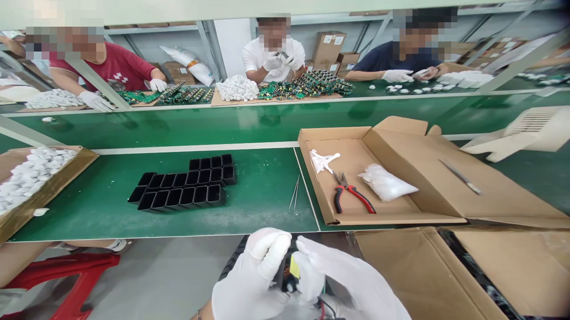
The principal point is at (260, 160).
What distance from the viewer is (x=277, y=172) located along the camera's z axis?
45.2cm

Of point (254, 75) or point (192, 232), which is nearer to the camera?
point (192, 232)

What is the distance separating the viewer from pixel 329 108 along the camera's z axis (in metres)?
1.116

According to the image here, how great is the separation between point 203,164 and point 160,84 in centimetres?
88.6

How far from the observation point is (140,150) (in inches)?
22.52

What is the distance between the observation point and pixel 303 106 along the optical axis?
915mm

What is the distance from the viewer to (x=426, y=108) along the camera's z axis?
3.734 feet

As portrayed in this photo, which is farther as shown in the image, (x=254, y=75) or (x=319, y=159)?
(x=254, y=75)

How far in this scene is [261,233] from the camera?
0.648 feet

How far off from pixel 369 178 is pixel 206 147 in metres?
0.563

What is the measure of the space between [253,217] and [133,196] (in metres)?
0.310

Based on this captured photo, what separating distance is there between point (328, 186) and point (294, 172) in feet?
0.368

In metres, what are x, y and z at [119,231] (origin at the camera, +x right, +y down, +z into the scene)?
(-0.345, 0.230, 0.347)

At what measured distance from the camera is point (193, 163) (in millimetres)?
426

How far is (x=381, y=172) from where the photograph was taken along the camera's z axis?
0.375m

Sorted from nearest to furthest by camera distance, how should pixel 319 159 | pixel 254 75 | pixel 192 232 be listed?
pixel 192 232 → pixel 319 159 → pixel 254 75

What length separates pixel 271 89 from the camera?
82.1 cm

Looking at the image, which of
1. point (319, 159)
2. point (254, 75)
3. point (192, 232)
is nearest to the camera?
point (192, 232)

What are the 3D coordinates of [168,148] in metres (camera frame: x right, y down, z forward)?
(-0.361, -0.063, 0.556)

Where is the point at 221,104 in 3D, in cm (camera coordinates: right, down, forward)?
(-21.5, -41.4, 78.7)

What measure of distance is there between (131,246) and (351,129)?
61.33 inches

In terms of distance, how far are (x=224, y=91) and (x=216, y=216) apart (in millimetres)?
860
